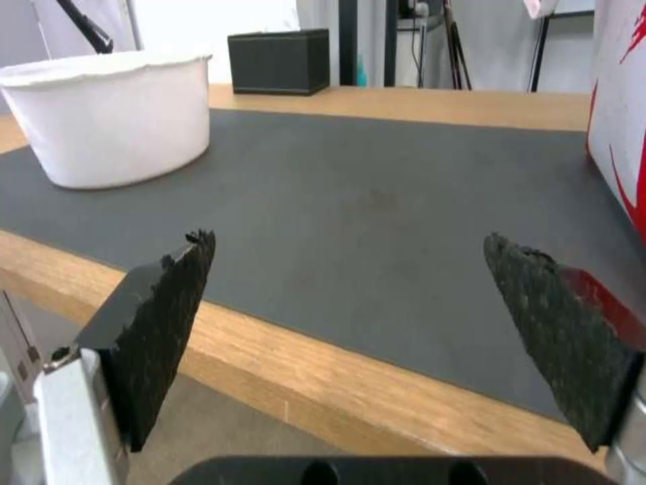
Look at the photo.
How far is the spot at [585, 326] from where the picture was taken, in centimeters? approximately 8.2 cm
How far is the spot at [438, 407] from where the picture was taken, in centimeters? approximately 15.6 cm
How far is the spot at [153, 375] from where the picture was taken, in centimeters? approximately 8.9 cm
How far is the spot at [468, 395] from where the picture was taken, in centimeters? approximately 15.9 cm
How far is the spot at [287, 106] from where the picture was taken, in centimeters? approximately 65.3 cm
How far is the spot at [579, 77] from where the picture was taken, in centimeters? approximately 227.9 cm
